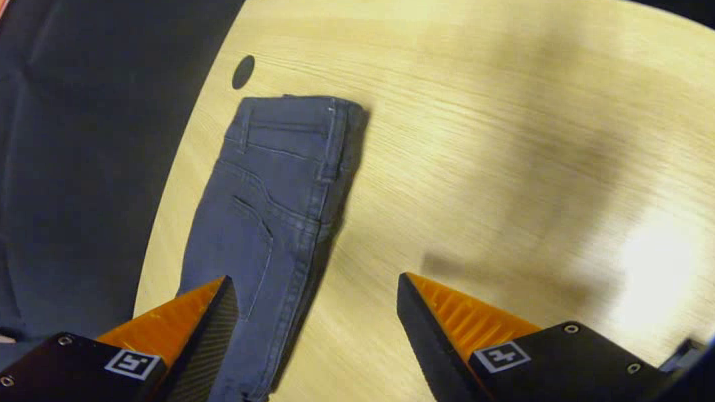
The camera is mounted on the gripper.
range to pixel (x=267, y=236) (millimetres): 270
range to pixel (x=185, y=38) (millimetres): 390
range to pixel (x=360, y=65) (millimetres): 254
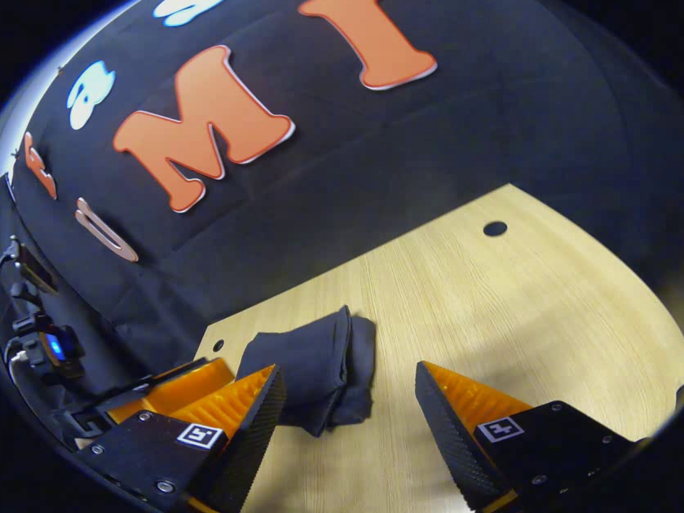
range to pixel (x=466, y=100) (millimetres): 373
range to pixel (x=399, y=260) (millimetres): 592
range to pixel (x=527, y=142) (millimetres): 410
